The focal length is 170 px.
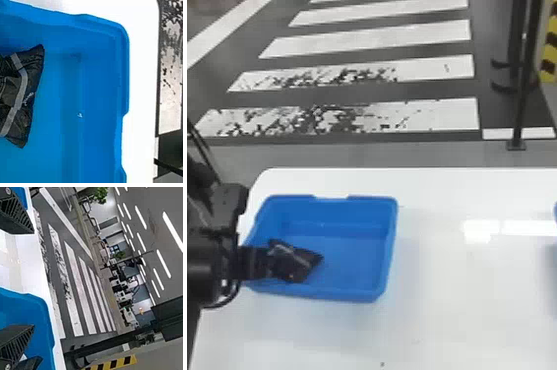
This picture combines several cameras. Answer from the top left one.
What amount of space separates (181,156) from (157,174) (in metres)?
0.45

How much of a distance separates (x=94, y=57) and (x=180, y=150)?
219.3 cm

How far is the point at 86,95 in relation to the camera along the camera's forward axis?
0.27 meters

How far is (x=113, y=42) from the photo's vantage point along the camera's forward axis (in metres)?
0.23

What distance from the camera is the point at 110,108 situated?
9.46 inches

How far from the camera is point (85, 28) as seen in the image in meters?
0.20

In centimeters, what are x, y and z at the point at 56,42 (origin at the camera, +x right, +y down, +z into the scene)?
(-4.8, -6.6, 21.7)

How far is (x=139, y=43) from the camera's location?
36.2 centimetres

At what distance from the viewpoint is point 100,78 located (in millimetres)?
251

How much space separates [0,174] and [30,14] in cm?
20.7

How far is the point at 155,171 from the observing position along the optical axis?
1.79 meters

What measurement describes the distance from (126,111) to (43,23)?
0.15m

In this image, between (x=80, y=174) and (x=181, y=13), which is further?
(x=181, y=13)

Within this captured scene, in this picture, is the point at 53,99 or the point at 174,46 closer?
the point at 53,99

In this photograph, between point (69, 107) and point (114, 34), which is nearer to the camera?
point (114, 34)

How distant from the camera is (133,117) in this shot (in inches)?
14.16

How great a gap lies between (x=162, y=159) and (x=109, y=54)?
6.356 feet

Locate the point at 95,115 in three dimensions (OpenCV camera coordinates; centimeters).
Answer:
(0.5, 3.7, 25.8)

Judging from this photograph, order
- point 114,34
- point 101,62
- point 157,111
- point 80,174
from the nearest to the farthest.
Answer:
1. point 114,34
2. point 101,62
3. point 80,174
4. point 157,111

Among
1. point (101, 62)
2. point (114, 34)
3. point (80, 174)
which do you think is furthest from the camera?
point (80, 174)

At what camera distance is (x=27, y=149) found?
0.23 meters

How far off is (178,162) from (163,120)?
2.044ft

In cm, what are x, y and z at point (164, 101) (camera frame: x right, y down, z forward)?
(72.8, 10.5, 182.1)
